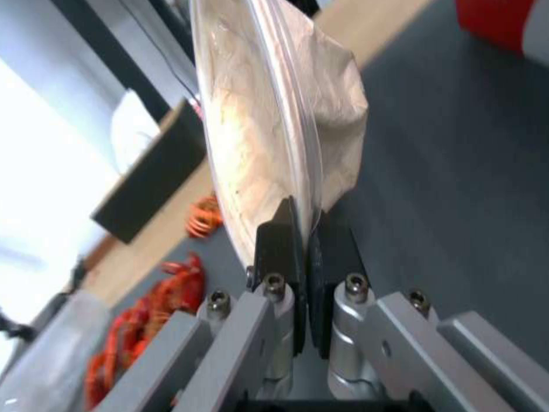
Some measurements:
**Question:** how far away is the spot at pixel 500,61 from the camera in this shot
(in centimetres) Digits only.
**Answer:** 22.7

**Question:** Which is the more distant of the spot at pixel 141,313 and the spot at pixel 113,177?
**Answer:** spot at pixel 113,177

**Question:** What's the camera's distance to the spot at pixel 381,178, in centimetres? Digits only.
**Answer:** 24.9

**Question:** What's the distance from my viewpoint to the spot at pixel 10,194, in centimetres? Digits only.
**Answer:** 64.3

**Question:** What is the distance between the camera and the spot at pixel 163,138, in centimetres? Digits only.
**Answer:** 51.1

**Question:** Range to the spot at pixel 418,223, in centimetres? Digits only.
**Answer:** 20.3

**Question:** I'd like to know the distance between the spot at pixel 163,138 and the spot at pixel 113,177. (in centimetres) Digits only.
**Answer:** 19.8

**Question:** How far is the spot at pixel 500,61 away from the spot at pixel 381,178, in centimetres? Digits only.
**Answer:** 11.5

